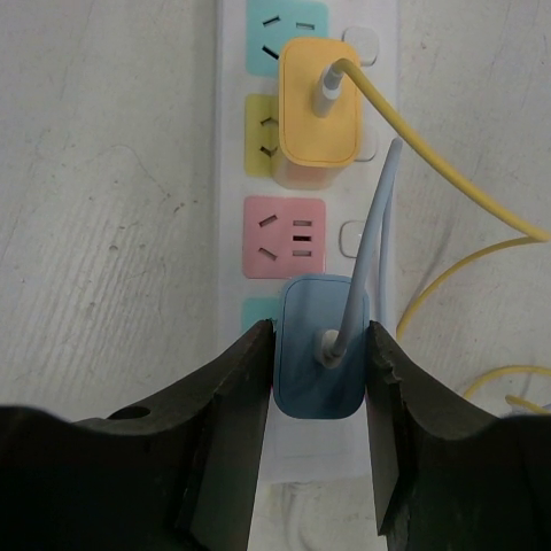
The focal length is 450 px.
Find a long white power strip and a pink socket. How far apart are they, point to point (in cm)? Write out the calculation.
Long white power strip: pixel (303, 450), depth ~ 18.8 cm
Pink socket: pixel (282, 229), depth ~ 18.6 cm
Gap in the image plane ~ 9.3 cm
Depth gap = 18.8 - 18.6 = 0.2 cm
Distance = sqrt(gap in the image plane**2 + depth gap**2) = sqrt(9.3**2 + 0.2**2) = 9.3 cm
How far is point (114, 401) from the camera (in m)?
0.200
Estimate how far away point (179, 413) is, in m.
0.074
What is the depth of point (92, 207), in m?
0.198
